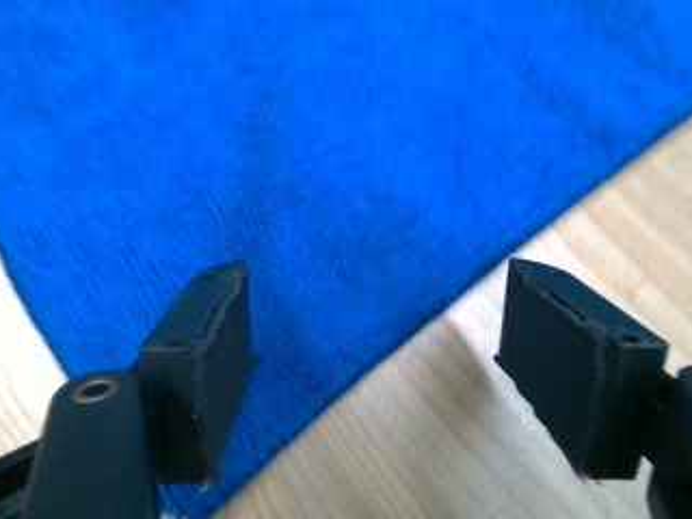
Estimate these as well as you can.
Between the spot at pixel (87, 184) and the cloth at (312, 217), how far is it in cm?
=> 5.2
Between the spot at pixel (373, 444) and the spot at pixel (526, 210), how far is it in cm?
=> 7.5
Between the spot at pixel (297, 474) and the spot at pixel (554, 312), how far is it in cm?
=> 6.4
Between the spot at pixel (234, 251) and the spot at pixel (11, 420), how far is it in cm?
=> 6.2
